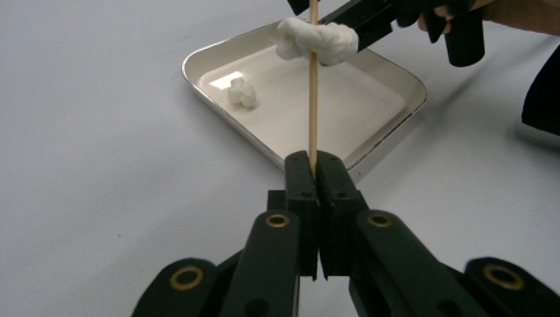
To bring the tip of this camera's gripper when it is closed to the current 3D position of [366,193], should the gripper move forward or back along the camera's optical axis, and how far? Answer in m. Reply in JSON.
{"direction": "forward", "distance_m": 0.063}

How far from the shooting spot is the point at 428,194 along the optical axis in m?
0.181

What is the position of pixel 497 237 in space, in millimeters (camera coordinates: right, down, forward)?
(128, 46, 166)

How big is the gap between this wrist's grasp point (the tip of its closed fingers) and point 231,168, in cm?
7.5

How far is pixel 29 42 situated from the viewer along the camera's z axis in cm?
23.2

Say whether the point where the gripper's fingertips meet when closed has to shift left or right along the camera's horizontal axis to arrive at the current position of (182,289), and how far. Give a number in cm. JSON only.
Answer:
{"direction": "left", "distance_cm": 2.9}

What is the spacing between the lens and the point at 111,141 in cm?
17.9

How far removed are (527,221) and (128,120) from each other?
10.40 inches

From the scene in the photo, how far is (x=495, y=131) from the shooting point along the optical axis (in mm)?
230

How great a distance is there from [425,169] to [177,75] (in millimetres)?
198

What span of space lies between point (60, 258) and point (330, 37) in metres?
0.153

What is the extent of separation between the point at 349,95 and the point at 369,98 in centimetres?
1.7

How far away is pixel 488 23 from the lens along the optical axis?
0.380m

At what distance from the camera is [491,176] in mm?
198

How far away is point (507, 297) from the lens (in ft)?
0.164

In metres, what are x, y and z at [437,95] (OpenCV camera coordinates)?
(0.142, -0.056, 0.254)

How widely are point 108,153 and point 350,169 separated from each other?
15.0 centimetres

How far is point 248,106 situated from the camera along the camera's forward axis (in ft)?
0.672

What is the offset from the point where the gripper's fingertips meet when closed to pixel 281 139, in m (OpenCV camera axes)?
(-0.009, -0.019, 0.082)

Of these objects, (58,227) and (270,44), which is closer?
(58,227)

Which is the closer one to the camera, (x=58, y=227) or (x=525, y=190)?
(x=58, y=227)

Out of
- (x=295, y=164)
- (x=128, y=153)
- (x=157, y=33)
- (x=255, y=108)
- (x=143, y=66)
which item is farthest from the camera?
(x=157, y=33)

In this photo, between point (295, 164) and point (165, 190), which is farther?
point (165, 190)

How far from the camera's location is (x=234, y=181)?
170 mm

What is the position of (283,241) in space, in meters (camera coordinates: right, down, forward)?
(0.001, 0.018, 0.062)

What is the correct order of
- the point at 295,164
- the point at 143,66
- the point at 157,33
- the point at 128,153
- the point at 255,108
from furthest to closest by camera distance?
1. the point at 157,33
2. the point at 143,66
3. the point at 255,108
4. the point at 128,153
5. the point at 295,164
